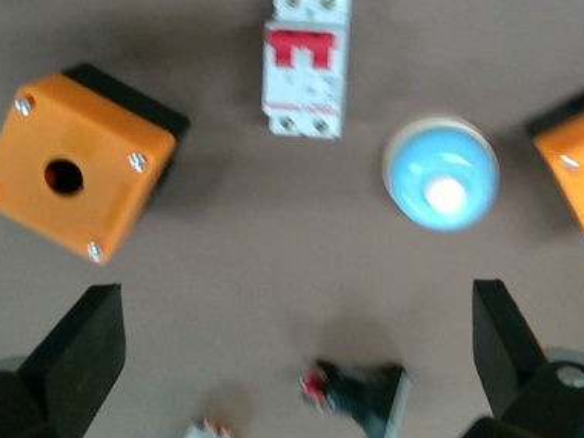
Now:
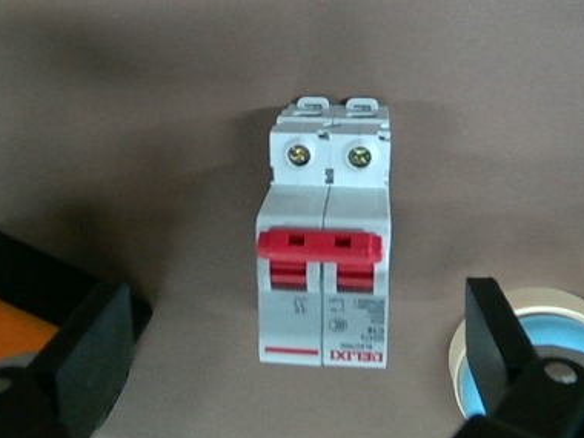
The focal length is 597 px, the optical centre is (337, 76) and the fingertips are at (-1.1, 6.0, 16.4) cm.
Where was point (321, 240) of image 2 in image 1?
[303, 35]
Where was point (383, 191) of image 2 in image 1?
[342, 24]
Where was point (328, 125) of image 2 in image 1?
out of view
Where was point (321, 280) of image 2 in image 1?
[303, 62]
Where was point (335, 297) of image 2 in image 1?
[310, 74]
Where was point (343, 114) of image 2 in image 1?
out of view
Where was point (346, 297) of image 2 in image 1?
[316, 74]
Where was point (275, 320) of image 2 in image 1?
[275, 87]
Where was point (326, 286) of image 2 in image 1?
[305, 66]
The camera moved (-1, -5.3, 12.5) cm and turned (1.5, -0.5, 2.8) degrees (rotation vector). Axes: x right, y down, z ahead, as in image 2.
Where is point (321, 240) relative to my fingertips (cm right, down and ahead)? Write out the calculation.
In image 1: (303, 35)
Lens distortion: small
With the camera's turn undone = (303, 35) rotated by (-1.5, 0.5, -2.8) degrees = (307, 52)
Disparity in y = 52 − 240 = -188 px
Pixels from centre = 52 − 76 = -24 px
Depth = (focal length × move down − pixels from centre × move ahead) / disparity = (597 × (-5.3) − (-24) × 12.5) / (-188) = (-3164.1 − (-300)) / (-188) = -2864.1 / (-188) = 15.2 cm
Right of the camera = (x − centre x) × depth / focal length = (321 − 337) × 15.2 / 597 = -0.4 cm
Down from the camera = (y − centre y) × depth / focal length = (240 − 76) × 15.2 / 597 = 4.2 cm
From the fingertips = (right, down, depth) − fingertips = (-0.4, 4.2, 15.2) − (-1.1, 6.0, 16.4) = (0.7, -1.8, -1.2) cm
Between the fingers? no
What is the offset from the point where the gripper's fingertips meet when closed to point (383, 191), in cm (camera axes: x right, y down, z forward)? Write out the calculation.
In image 1: (342, 24)
Lens distortion: small
With the camera's turn undone = (342, 24) rotated by (-1.5, 0.5, -2.8) degrees = (345, 39)
Disparity in y = 39 − 191 = -152 px
Pixels from centre = 39 − 76 = -37 px
Depth = (focal length × move down − pixels from centre × move ahead) / disparity = (597 × (-5.3) − (-37) × 12.5) / (-152) = (-3164.1 − (-462.5)) / (-152) = -2701.6 / (-152) = 17.8 cm
Right of the camera = (x − centre x) × depth / focal length = (383 − 337) × 17.8 / 597 = 1.4 cm
Down from the camera = (y − centre y) × depth / focal length = (191 − 76) × 17.8 / 597 = 3.4 cm
From the fingertips = (right, down, depth) − fingertips = (1.4, 3.4, 17.8) − (-1.1, 6.0, 16.4) = (2.5, -2.6, 1.4) cm
Between the fingers? no
